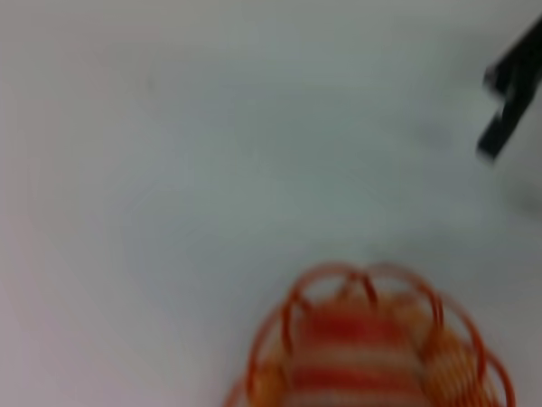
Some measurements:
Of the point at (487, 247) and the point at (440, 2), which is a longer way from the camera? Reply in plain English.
It would be the point at (440, 2).

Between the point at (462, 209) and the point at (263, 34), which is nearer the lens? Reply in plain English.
That's the point at (462, 209).

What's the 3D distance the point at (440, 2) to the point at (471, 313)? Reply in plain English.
My estimate is 21.2 cm.

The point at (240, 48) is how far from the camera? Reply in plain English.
About 36.4 cm from the camera.

